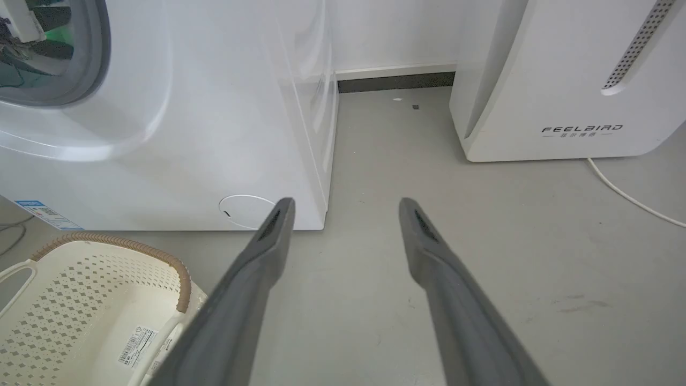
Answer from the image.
Query: The washing machine @ 214,134 vs the spot at 390,301: is the first one nearer the camera?
Result: Yes
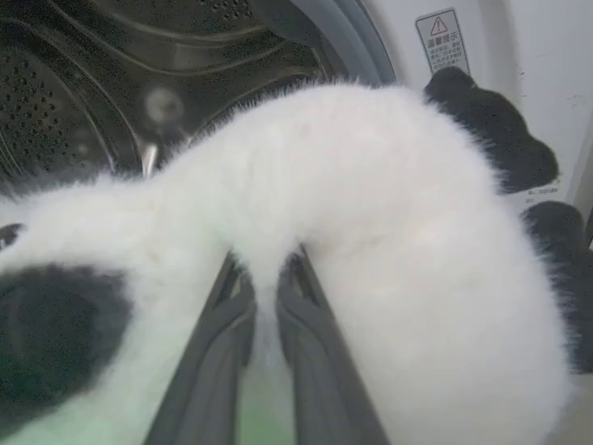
Query: The spot at 579,31 vs the spot at 167,84: is the first one nearer the camera?
Result: Yes
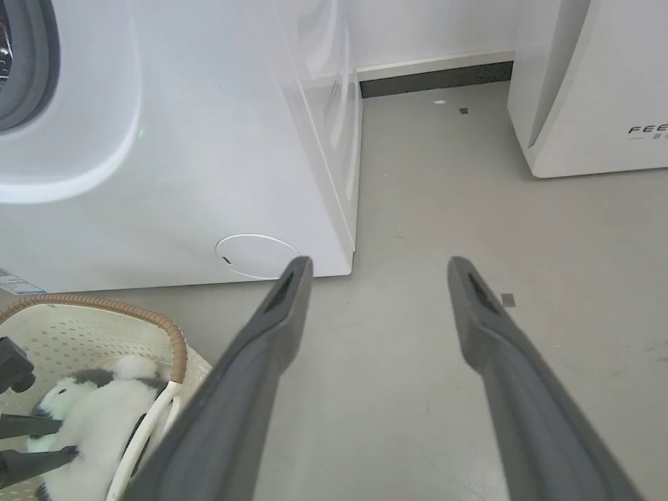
Query: The spot at 215,309 vs the white appliance @ 626,83: is the first one nearer the camera?
Result: No
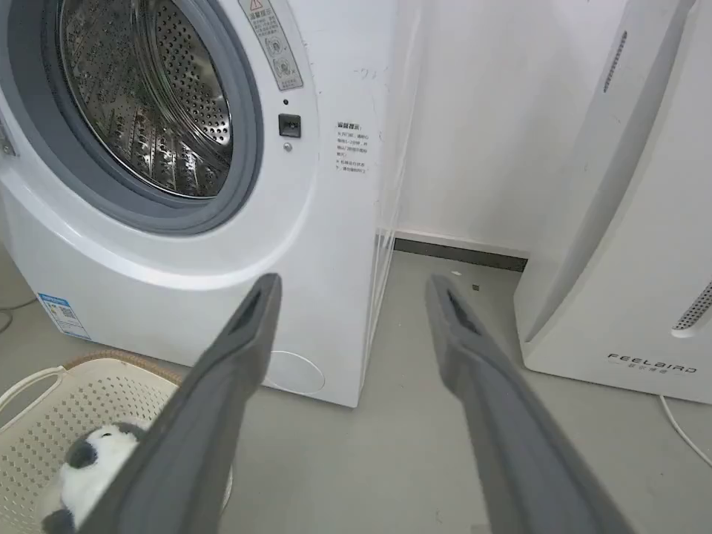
Query: The spot at 108,129 vs the toy @ 87,467: is the first one nearer the camera?
Result: No
